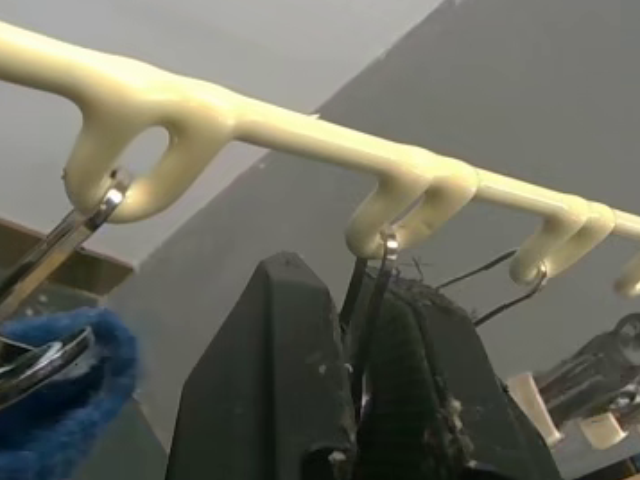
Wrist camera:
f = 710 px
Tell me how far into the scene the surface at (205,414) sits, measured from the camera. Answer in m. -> From the lens, the surface at (205,414) is about 0.070 metres away.
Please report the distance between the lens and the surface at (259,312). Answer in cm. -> The surface at (259,312) lies at roughly 8.0 centimetres from the camera.
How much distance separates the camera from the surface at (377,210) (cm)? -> The camera is separated from the surface at (377,210) by 10.0 centimetres.
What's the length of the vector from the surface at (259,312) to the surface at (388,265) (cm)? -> The direct distance between the surface at (259,312) and the surface at (388,265) works out to 2.0 centimetres.
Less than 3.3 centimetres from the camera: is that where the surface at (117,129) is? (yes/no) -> No
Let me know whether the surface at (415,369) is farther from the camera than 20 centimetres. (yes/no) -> No
